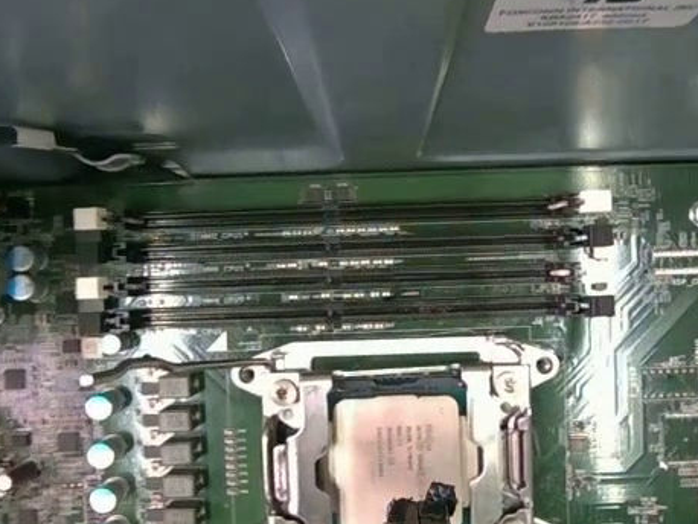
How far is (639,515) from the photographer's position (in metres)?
0.186

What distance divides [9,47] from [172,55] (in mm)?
26

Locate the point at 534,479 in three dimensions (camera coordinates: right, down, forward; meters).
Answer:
(0.060, 0.070, 0.188)

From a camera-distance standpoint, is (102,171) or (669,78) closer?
(669,78)

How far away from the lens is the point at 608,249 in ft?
0.570

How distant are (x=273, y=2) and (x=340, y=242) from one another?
4.42 inches

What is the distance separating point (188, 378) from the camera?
189 mm

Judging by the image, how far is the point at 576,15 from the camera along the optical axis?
0.281 ft

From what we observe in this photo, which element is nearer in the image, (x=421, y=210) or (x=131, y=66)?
(x=131, y=66)

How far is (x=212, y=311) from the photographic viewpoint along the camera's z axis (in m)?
0.195

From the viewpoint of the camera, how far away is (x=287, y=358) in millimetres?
192

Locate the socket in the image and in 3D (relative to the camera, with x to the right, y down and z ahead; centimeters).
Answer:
[284,451], at (-1.9, 5.7, 18.1)

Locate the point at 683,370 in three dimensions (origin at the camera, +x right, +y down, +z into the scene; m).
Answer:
(0.108, 0.035, 0.187)

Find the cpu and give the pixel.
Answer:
(393, 433)

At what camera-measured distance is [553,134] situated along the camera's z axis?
6.23 inches

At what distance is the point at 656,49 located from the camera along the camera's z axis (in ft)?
0.323

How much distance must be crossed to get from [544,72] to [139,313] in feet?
0.460

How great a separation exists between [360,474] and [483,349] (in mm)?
55
